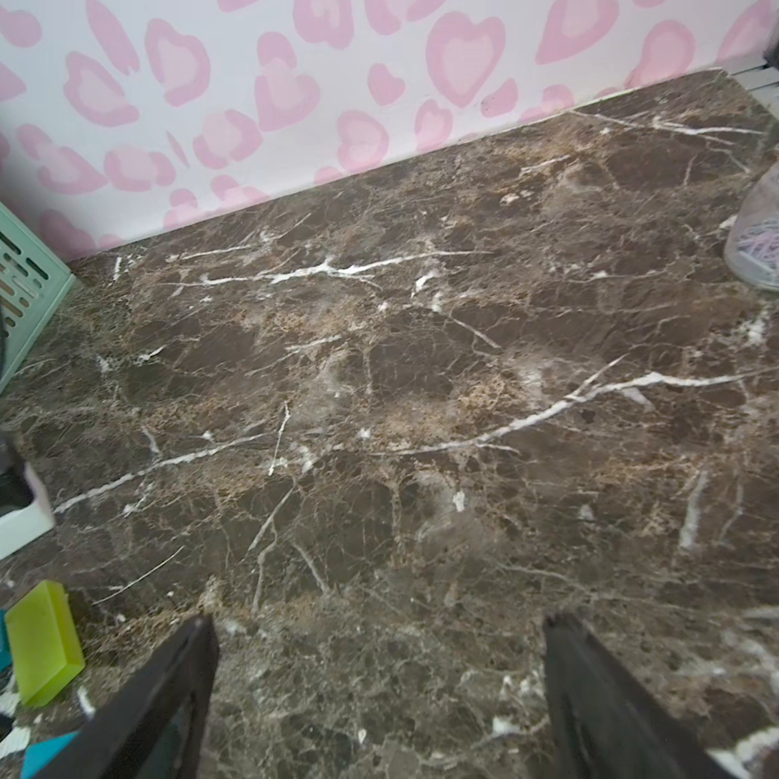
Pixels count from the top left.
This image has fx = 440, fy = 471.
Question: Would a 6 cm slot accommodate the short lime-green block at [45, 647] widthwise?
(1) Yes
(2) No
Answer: (1)

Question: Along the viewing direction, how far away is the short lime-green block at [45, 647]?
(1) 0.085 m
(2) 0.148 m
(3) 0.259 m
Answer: (3)

